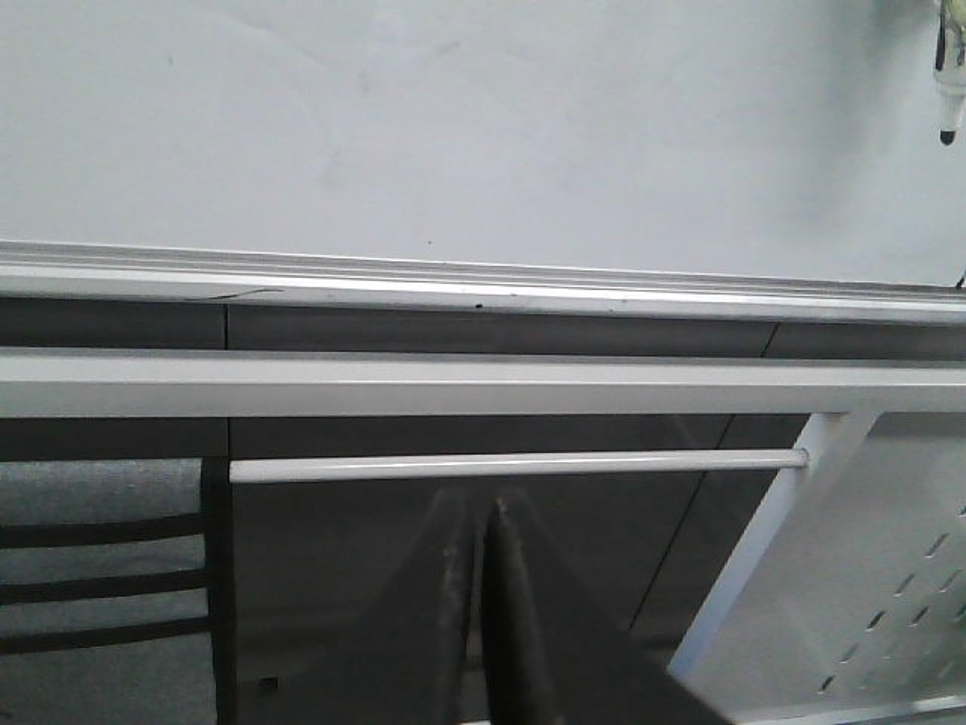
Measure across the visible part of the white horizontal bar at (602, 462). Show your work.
Physical span ≈ 29.1 cm
Edge pixels: (229, 472), (807, 457)
Apparent span = √((807 − 229)² + (472 − 457)²) = 578 px
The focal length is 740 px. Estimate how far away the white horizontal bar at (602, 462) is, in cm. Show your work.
Distance from the camera = focal length × physical span ÷ apparent span = 740 × 29.1 ÷ 578 = 37.3 cm
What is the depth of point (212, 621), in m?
0.378
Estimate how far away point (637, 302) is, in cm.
30.1
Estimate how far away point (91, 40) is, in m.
0.212
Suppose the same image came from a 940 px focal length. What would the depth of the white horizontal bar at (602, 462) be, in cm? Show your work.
Distance from the camera = focal length × physical span ÷ apparent span = 940 × 29.1 ÷ 578 = 47.3 cm
